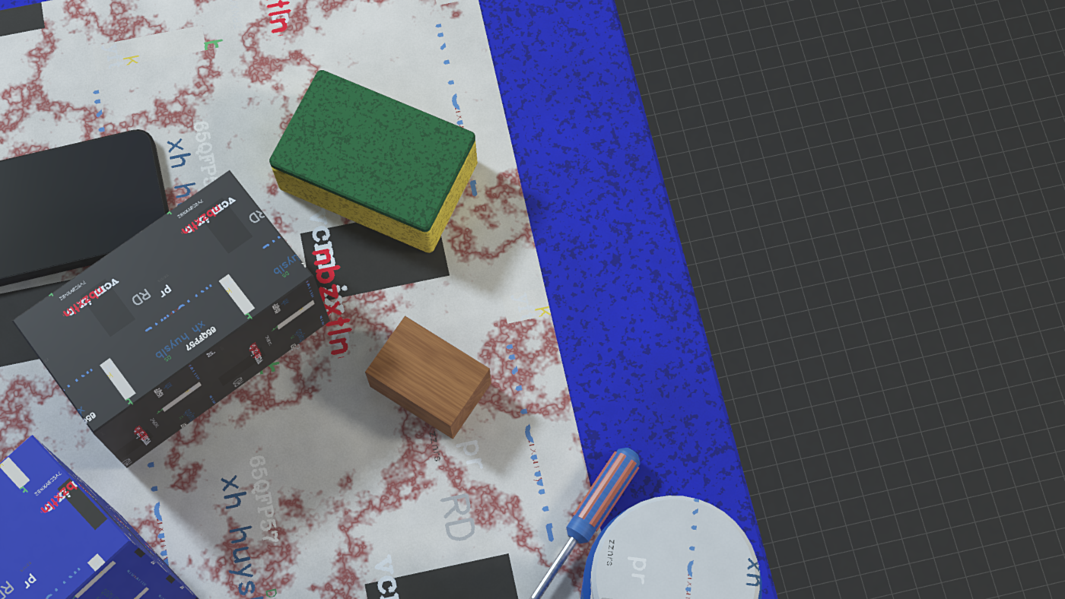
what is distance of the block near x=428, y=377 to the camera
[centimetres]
87.6
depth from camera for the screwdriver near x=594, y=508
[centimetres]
86.7
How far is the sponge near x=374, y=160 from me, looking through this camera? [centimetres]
90.4
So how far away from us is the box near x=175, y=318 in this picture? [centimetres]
84.0
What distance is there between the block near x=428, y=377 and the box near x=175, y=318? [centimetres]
13.0
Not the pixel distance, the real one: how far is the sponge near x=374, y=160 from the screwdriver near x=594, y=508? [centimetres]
21.4
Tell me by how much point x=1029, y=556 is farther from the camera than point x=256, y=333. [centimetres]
90.0
